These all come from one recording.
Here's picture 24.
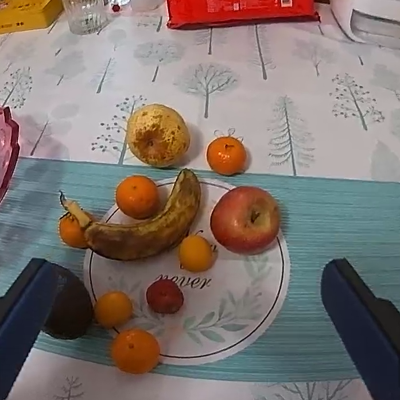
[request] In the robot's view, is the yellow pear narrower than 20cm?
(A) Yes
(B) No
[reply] A
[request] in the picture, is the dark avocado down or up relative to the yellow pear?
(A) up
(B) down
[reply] B
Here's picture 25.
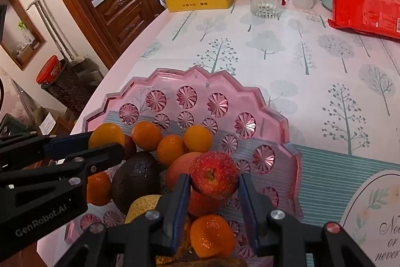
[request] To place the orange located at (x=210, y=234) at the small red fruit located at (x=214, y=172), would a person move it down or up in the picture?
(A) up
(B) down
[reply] A
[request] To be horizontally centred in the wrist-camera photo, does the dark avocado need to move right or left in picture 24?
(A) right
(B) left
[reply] A
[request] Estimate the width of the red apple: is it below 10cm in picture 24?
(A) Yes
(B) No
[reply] A
